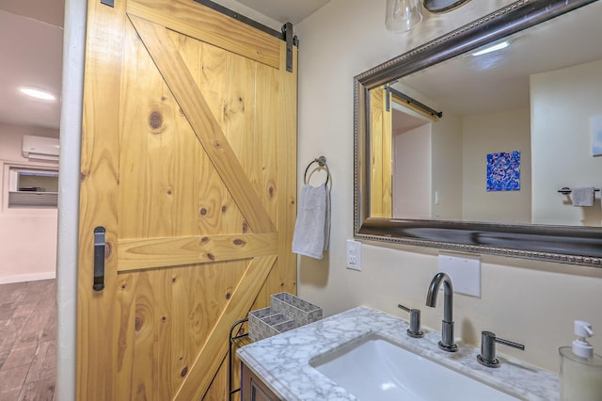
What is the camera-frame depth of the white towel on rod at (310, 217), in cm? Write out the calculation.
Edge pixels: (323, 183), (312, 258)
True span across the view ≈ 37.9 cm
Span in the image = sqrt((323 - 312)^2 + (258 - 183)^2) = 76 px
Focal length ≈ 280 px
Distance from the camera = focal length * true span / span in the image = 280 * 37.9 / 76 = 139.6 cm
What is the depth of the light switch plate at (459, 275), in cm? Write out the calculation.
Edge pixels: (459, 255), (459, 294)
True span across the view ≈ 12.5 cm
Span in the image = 294 - 255 = 39 px
Distance from the camera = focal length * true span / span in the image = 280 * 12.5 / 39 = 89.7 cm
